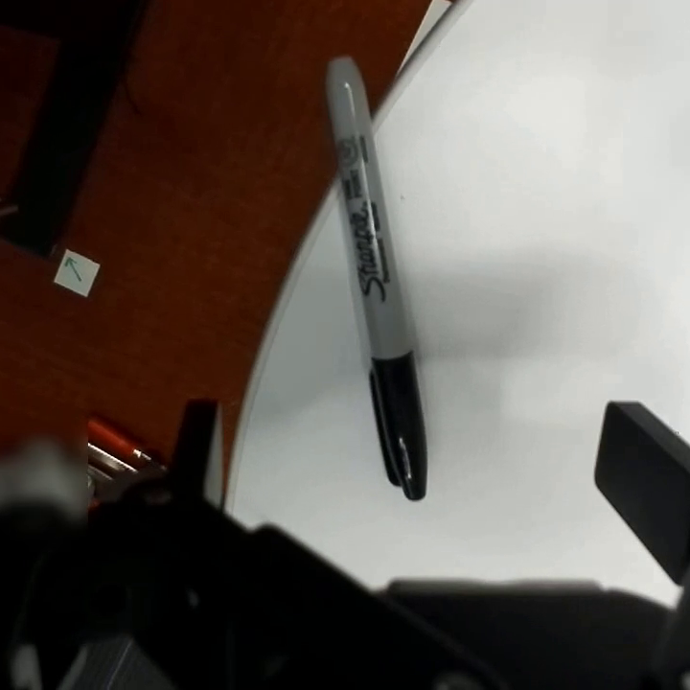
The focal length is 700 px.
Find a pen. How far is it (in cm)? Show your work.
Location: (370, 250)
Edges: (337, 58), (415, 499)
Apparent span = √((415 - 337)² + (499 - 58)²) = 448 px
Physical span ≈ 13.6 cm
Distance = focal length · physical span / apparent span = 700 · 13.6 / 448 = 21.2 cm
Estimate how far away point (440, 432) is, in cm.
23.1
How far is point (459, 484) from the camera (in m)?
0.237
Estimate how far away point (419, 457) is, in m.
0.223
